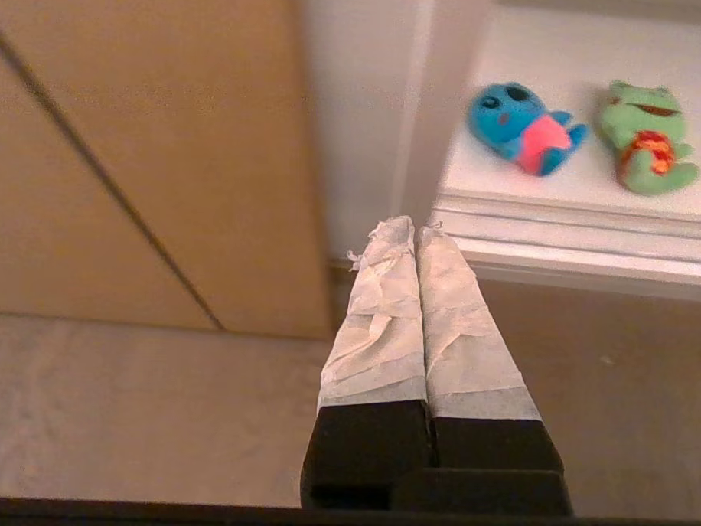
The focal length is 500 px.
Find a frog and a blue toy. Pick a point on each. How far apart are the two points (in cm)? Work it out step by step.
Frog: pixel (642, 119), depth ≈ 75.5 cm
Blue toy: pixel (516, 126), depth ≈ 74.6 cm
Difference across the image ≈ 19.8 cm
Depth difference = 75.5 - 74.6 = 0.9 cm
Straight-line distance = sqrt(difference across the image^2 + depth difference^2) = sqrt(19.8^2 + 0.9^2) = 19.8 cm
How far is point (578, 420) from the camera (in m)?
0.72
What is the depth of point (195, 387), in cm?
72.5
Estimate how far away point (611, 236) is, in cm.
76.9
